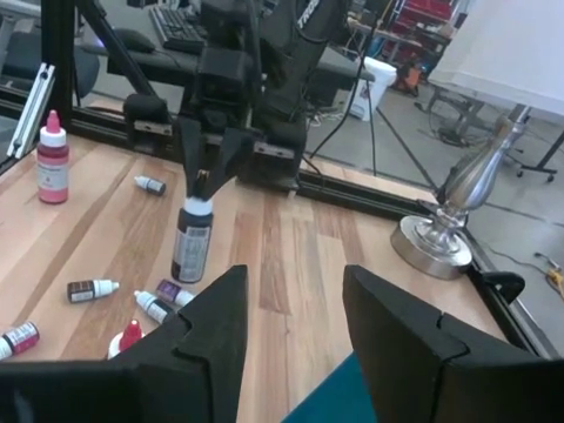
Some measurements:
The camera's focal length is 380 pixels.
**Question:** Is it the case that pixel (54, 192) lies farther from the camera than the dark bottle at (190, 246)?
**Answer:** Yes

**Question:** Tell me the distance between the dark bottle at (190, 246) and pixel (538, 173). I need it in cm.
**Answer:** ~535.8 cm

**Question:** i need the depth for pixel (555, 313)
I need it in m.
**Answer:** ~2.288 m

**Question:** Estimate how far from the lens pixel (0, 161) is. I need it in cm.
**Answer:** ~50.5 cm

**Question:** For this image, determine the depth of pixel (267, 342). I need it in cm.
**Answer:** ~40.8 cm

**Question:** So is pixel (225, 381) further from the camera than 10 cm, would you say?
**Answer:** No

